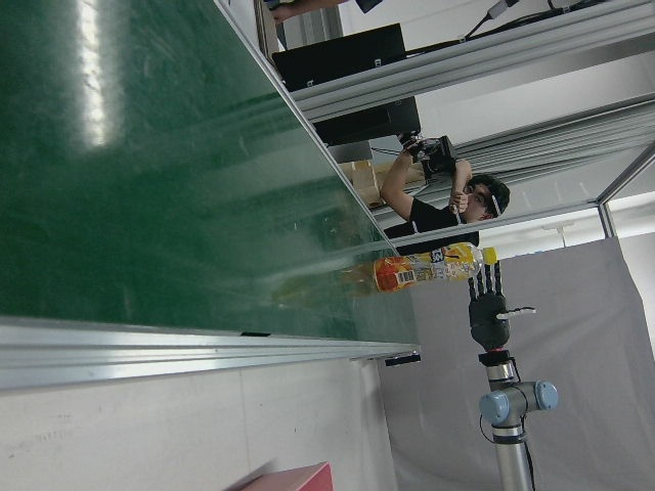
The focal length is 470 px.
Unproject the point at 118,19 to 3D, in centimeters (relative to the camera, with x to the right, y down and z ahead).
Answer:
(-9.8, -10.5, 22.0)

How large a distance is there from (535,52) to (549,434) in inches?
54.60

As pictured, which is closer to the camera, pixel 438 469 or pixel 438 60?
pixel 438 60

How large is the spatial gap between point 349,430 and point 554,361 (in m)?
0.822

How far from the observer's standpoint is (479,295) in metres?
1.426

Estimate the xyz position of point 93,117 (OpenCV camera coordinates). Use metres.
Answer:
(-0.094, -0.051, 0.188)

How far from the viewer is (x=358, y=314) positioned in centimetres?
67.2

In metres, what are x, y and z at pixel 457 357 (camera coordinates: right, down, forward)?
(0.468, 0.408, 1.714)

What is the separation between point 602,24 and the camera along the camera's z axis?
614 mm

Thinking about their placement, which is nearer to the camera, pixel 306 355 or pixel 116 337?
pixel 116 337

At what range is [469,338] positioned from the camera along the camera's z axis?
1721 millimetres

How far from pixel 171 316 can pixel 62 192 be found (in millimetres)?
75

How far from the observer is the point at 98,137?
0.189m

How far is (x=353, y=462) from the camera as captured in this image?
3.975 ft

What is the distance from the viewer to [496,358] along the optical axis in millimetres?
1344

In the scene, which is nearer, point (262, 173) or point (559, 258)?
point (262, 173)

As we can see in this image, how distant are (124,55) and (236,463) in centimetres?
59.2

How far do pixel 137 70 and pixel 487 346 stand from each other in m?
1.334

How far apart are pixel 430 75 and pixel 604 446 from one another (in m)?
1.465

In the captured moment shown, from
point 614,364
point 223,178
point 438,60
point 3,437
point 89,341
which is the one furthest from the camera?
point 614,364

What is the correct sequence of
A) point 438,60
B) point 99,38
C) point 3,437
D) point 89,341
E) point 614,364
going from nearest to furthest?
point 89,341, point 99,38, point 3,437, point 438,60, point 614,364

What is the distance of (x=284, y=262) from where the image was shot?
0.381m

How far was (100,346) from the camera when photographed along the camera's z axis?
6.77 inches
